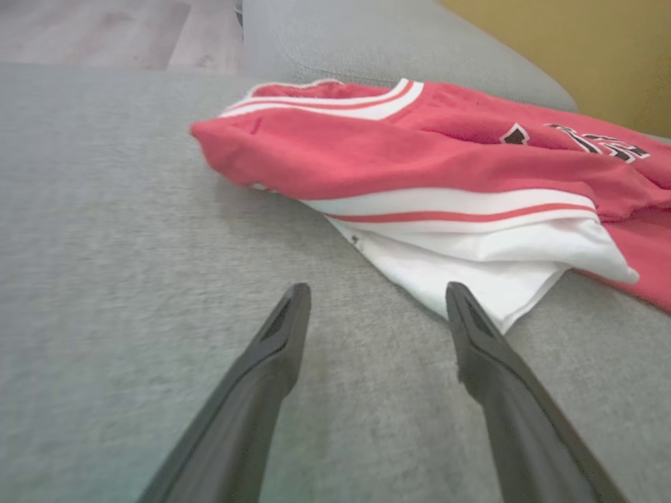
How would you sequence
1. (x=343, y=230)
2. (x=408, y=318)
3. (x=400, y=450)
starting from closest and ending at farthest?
(x=400, y=450) → (x=408, y=318) → (x=343, y=230)

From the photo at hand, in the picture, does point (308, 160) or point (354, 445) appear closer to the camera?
point (354, 445)

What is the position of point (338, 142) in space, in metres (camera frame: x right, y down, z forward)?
(0.002, -0.044, 0.141)

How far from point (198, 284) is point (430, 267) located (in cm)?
8.5

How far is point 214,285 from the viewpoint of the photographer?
0.399 ft

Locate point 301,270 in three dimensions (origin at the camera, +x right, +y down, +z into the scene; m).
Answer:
(-0.012, 0.007, 0.131)

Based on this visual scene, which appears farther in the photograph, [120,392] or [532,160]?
[532,160]

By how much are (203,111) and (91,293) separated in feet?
0.457

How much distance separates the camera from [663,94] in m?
0.519

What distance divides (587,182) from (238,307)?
16.8 centimetres

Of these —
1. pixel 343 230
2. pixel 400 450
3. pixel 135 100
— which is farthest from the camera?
pixel 135 100

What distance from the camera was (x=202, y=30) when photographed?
155.7 centimetres

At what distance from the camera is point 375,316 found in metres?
0.120

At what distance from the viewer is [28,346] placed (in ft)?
0.329

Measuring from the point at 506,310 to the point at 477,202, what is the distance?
0.046 meters

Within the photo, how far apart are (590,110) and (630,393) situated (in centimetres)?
71.5

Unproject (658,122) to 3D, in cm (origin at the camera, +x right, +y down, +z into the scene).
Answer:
(58.0, -23.6, 54.6)

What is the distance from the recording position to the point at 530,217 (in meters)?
0.133

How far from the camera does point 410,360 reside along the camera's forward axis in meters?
0.109

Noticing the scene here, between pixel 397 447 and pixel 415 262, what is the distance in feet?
0.223

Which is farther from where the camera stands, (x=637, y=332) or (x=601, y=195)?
(x=601, y=195)

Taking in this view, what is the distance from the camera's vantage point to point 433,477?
0.286 feet

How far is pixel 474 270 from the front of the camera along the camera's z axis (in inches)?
5.27
